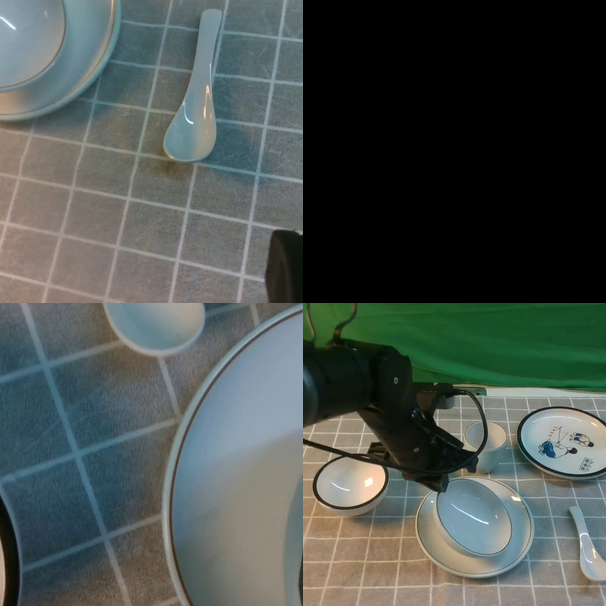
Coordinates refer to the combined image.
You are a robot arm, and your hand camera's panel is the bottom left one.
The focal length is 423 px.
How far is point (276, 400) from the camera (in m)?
0.18
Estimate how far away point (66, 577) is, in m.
0.18
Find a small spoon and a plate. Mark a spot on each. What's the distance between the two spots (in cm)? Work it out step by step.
Small spoon: at (155, 316), depth ≈ 16.5 cm
Plate: at (259, 424), depth ≈ 18.2 cm
Difference in the image plane ≈ 6.0 cm
Depth difference = 18.2 − 16.5 = 1.7 cm
Total distance = √(difference in the image plane² + depth difference²) = √(6.0² + 1.7²) = 6.2 cm
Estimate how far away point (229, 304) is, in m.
0.19
